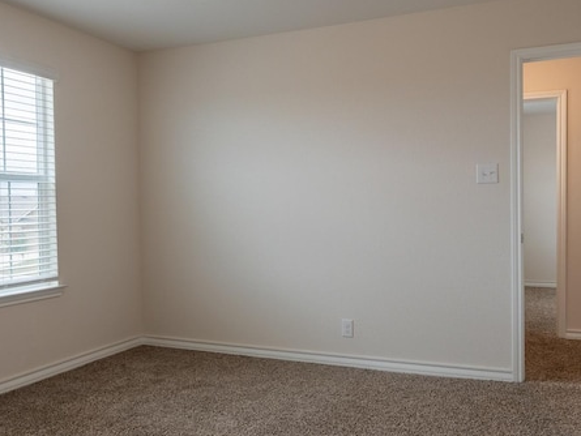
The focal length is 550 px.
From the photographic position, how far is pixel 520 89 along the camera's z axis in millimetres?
3362

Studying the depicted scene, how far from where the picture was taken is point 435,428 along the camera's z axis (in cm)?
268

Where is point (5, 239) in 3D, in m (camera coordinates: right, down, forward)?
(-1.74, 0.13, 3.33)

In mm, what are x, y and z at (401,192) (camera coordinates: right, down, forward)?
(731, -168, 3638)

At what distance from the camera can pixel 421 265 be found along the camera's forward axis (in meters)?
3.61

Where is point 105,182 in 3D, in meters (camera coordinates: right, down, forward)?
(-1.39, -0.27, 4.09)

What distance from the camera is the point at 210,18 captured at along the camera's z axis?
3621 mm

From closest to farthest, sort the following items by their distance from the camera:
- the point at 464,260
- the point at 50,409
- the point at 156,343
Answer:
the point at 50,409, the point at 464,260, the point at 156,343

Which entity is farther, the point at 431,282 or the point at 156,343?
the point at 156,343

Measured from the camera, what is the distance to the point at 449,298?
3.55 metres

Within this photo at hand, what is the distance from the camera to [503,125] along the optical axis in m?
3.39

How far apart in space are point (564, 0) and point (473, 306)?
190 cm

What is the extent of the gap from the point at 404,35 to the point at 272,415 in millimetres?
2491

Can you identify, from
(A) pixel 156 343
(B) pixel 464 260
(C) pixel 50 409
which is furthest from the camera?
(A) pixel 156 343

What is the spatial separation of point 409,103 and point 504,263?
1176 millimetres

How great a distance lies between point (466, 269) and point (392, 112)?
3.69ft

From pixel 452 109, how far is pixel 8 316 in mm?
3035

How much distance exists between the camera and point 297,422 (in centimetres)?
278

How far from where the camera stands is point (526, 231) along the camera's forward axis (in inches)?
293

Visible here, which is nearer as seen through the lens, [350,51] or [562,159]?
[350,51]

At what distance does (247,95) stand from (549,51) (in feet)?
6.57

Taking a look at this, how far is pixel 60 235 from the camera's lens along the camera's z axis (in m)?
3.69

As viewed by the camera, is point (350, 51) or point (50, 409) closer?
point (50, 409)
